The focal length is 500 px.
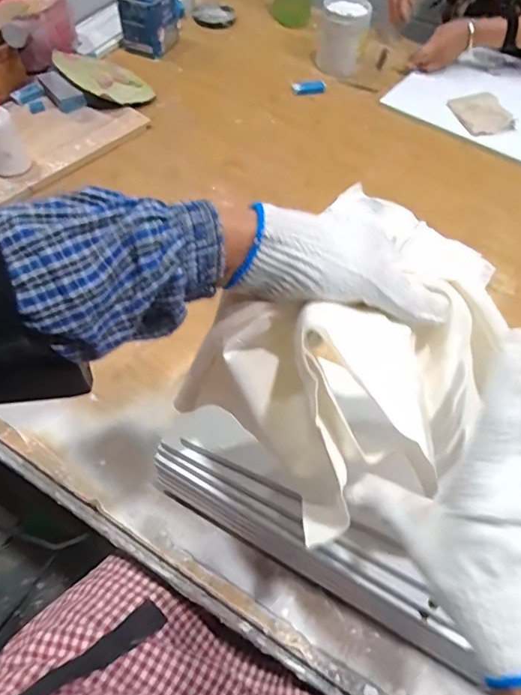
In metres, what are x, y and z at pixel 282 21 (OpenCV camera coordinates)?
(0.054, -0.783, 1.196)

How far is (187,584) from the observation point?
1.657 feet

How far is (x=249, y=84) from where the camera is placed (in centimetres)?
105.5

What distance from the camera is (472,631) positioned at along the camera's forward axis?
9.72 inches

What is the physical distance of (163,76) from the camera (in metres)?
1.099

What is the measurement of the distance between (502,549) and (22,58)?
1.139m

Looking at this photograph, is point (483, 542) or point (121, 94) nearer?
point (483, 542)

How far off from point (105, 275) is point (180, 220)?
0.169 ft

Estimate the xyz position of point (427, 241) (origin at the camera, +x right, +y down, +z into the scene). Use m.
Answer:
(0.261, -0.165, 0.773)

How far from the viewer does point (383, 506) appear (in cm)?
30.4

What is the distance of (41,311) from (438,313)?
22.9 centimetres

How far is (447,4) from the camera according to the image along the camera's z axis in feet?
3.967

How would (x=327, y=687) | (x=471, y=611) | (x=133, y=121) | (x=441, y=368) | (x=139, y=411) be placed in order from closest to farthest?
1. (x=471, y=611)
2. (x=441, y=368)
3. (x=327, y=687)
4. (x=139, y=411)
5. (x=133, y=121)

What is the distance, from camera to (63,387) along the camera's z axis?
31.9 centimetres

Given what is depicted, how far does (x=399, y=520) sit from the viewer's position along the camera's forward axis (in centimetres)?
29.5

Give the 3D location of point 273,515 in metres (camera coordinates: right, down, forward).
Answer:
(0.013, 0.154, 0.455)

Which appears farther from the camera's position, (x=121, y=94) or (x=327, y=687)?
(x=121, y=94)

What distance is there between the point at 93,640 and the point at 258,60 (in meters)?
1.115

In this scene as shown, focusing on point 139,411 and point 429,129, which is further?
point 429,129

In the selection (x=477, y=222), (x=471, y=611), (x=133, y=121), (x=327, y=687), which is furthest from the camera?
(x=133, y=121)

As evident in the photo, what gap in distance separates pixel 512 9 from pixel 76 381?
1.215 metres

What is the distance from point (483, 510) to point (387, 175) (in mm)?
767

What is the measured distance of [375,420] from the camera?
1.583 ft
